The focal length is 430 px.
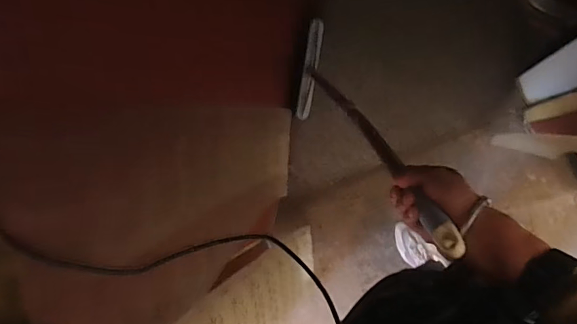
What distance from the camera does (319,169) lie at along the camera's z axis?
135.6cm

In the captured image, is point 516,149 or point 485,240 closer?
point 485,240

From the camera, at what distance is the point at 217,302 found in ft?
2.27

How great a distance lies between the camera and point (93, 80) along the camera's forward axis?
1.727ft

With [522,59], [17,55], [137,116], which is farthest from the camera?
[522,59]

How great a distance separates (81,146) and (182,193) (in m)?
0.20

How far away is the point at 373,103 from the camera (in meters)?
1.23

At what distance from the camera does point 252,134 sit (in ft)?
3.08

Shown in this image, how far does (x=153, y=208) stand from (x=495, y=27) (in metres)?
1.01

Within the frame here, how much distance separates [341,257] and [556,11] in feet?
2.92

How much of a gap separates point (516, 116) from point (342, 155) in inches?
20.43

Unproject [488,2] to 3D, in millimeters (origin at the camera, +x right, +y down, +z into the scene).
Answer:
(548, -438, 1112)

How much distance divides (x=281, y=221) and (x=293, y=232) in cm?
11.4

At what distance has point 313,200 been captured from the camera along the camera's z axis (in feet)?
4.47

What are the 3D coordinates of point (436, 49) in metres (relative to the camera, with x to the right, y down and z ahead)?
(0.426, -0.324, 1.183)

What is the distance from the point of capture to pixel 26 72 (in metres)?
0.44

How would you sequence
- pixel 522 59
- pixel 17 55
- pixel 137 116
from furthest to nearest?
1. pixel 522 59
2. pixel 137 116
3. pixel 17 55

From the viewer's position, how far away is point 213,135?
2.522 ft

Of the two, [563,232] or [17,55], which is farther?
[563,232]

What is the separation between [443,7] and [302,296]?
902mm

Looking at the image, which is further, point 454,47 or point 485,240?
point 454,47

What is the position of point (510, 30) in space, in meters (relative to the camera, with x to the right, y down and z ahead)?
(0.594, -0.351, 1.078)

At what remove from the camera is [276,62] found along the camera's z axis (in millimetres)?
1043
